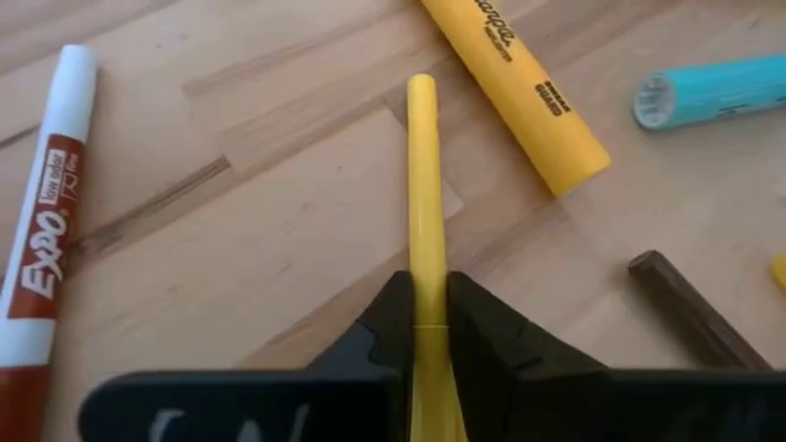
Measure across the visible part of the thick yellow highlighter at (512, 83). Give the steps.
Actual size ≈ 1.7 cm
Endpoints: (489, 100), (540, 65)
Size in the image = √((540 - 489)² + (100 - 65)²) = 62 px
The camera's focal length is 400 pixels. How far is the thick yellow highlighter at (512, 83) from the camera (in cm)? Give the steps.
Depth = focal length · actual size / size in the image = 400 · 1.7 / 62 = 11.0 cm
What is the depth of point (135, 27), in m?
0.125
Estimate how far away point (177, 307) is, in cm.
10.4
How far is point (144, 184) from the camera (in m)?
0.112
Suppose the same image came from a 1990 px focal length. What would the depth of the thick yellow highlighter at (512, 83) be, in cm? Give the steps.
Depth = focal length · actual size / size in the image = 1990 · 1.7 / 62 = 54.6 cm
